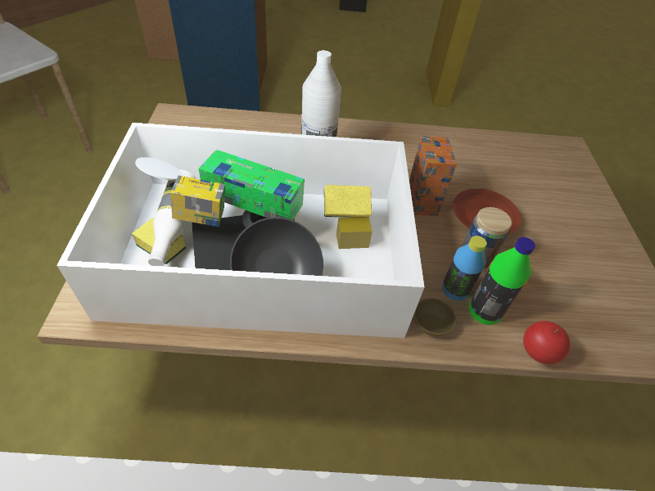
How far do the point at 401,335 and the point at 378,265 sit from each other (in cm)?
17.8

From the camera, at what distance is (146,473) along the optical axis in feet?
0.731

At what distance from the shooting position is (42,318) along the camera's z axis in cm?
152.0

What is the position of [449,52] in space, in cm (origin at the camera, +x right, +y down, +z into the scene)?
(62.4, -99.0, 232.2)

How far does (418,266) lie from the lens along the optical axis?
2.563ft

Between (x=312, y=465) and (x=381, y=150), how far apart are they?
89.0 centimetres

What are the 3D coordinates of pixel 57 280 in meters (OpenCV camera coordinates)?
(-0.968, 0.125, 1.624)

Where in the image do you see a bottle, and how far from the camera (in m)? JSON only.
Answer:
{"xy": [465, 269], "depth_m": 0.874}

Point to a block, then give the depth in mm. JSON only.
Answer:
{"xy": [354, 232], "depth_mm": 978}

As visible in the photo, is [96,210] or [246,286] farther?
[96,210]

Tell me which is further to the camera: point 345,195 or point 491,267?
point 345,195

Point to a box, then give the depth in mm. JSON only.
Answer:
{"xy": [255, 185], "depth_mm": 897}

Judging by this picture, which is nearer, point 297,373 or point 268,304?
point 268,304

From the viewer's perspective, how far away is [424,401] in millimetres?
1423

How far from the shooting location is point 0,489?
214 millimetres

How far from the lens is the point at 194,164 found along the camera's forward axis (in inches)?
41.90

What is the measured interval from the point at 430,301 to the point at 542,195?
512mm

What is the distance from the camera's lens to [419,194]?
105.4 cm

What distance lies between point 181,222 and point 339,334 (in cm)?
39.2

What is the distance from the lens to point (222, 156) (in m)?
0.944
